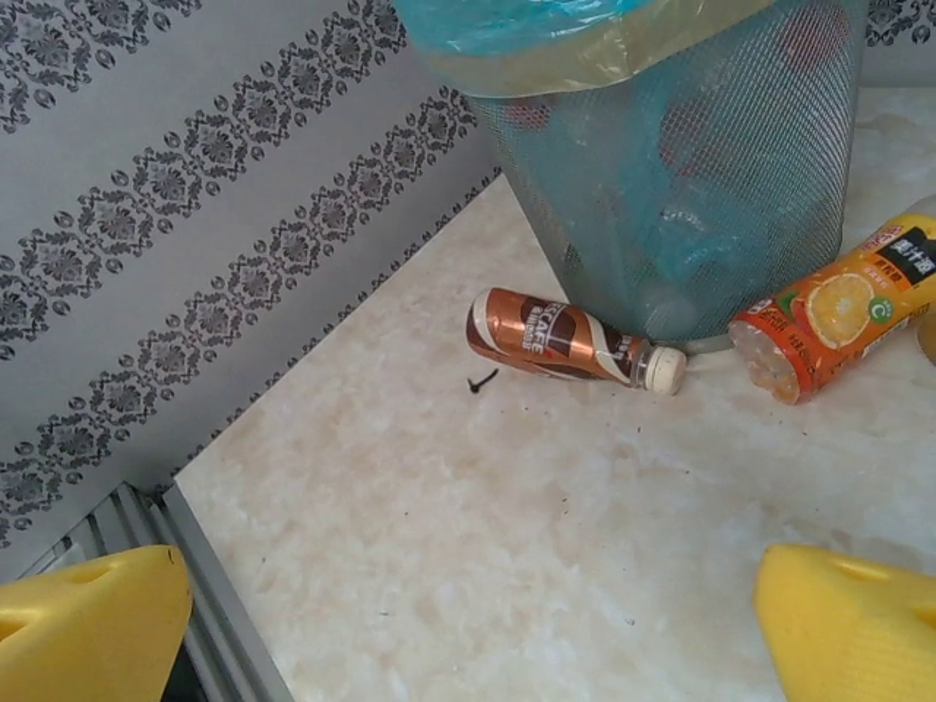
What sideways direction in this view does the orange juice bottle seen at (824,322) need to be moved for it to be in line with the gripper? left
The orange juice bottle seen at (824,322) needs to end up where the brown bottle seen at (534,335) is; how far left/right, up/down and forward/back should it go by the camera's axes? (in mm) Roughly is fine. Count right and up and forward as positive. (-156, -4, 96)
